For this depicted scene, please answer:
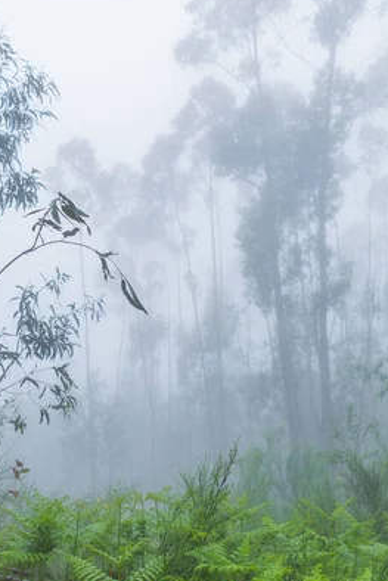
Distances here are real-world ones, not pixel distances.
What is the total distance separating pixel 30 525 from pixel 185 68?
753 inches

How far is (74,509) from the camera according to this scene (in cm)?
245

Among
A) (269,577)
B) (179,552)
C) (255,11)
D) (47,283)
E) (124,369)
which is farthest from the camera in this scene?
(124,369)

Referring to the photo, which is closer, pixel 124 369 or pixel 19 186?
pixel 19 186

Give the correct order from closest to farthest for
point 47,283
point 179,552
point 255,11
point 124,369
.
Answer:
point 179,552 → point 47,283 → point 255,11 → point 124,369

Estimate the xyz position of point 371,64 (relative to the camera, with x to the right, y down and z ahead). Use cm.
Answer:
(480, -615, 1850)

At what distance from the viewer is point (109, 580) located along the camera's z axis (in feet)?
5.60

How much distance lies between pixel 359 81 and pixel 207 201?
5.64 m

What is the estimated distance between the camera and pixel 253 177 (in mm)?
17470

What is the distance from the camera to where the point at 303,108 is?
57.5 feet

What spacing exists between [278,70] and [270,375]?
8367 mm

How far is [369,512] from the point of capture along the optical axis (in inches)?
164

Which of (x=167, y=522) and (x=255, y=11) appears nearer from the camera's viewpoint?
(x=167, y=522)

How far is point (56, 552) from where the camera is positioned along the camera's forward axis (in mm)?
2028

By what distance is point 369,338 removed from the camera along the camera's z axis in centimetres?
1811

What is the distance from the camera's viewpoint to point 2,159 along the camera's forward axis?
700 cm

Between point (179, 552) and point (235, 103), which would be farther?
point (235, 103)

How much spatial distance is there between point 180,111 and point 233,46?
8.51 feet

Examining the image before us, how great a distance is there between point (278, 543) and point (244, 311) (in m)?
17.8

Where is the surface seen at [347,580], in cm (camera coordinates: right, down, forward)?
(42, 79, 183)

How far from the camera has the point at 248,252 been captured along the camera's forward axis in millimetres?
16474

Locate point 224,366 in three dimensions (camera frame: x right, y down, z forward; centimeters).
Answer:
(90, 223, 1964)

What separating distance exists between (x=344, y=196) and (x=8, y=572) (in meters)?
16.3
